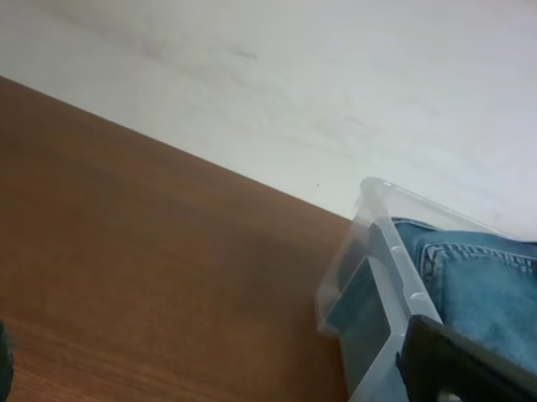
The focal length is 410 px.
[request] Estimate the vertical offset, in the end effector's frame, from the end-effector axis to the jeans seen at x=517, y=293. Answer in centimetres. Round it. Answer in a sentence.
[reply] Move the gripper 13 centimeters down.
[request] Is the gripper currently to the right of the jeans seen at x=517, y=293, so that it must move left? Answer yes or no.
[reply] No
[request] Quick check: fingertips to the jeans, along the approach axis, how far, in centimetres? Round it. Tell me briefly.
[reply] 17 centimeters ahead.
